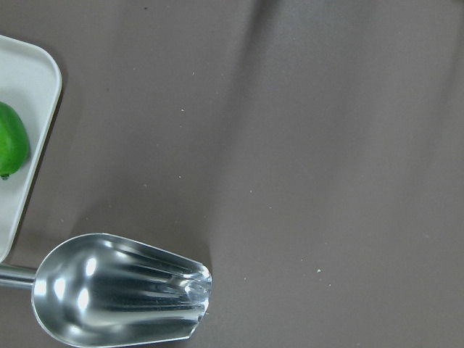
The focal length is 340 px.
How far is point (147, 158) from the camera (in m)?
0.322
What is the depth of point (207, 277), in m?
0.315
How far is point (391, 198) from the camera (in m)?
0.323
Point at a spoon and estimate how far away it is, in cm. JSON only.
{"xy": [109, 290], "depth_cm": 29.9}
